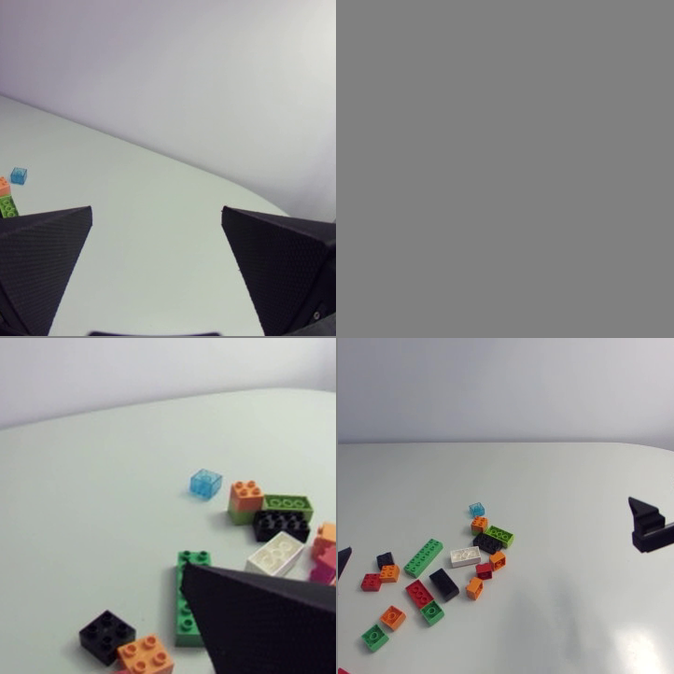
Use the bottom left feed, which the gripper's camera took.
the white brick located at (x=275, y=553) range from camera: 32 cm.
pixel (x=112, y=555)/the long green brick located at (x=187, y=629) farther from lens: Pixel (x=112, y=555).
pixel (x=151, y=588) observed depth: 30 cm.
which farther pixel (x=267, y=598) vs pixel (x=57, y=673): Pixel (x=57, y=673).
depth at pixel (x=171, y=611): 28 cm.
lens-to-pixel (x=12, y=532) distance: 36 cm.
